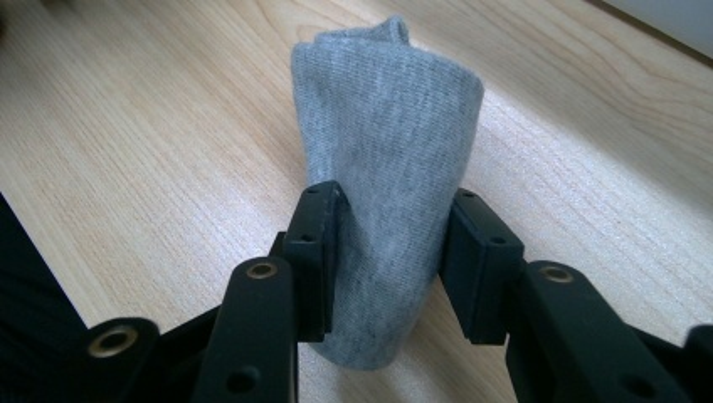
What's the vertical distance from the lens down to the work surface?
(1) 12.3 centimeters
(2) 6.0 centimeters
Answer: 1
